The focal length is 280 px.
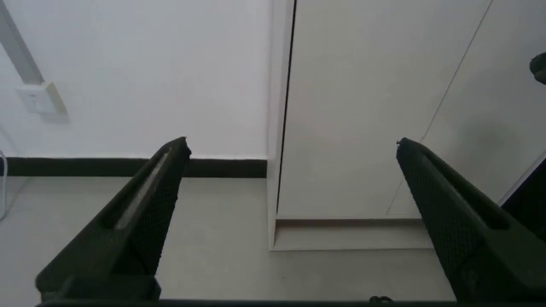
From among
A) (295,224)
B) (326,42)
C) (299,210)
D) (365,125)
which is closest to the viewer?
(326,42)

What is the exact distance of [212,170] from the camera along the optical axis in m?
0.734

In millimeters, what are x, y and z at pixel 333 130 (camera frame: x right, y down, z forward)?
(92, -40, 403)

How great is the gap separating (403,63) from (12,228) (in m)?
0.831

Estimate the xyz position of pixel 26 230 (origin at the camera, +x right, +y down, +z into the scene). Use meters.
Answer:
(-0.538, 0.162, 0.602)

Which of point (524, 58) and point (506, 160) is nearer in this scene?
point (524, 58)

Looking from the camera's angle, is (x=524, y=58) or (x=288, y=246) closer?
(x=524, y=58)

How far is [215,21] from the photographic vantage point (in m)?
0.524

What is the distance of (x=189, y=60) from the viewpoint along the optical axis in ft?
1.857

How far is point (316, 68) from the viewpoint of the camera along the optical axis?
13.46 inches

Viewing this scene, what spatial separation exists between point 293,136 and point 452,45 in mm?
228

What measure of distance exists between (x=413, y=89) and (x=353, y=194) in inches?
8.11

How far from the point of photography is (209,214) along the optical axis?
666mm

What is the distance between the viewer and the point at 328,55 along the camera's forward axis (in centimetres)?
33.1

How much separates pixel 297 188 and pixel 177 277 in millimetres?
305

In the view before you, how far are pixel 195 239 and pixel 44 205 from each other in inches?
15.02

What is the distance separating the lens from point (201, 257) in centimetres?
58.3

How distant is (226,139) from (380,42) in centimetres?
44.0

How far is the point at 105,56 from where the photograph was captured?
552 mm

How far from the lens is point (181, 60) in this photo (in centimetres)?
56.4

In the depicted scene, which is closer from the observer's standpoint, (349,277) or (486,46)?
(486,46)

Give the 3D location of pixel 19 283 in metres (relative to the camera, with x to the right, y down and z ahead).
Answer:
(-0.480, 0.241, 0.522)

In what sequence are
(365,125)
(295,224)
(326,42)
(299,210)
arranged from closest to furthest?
(326,42)
(365,125)
(299,210)
(295,224)
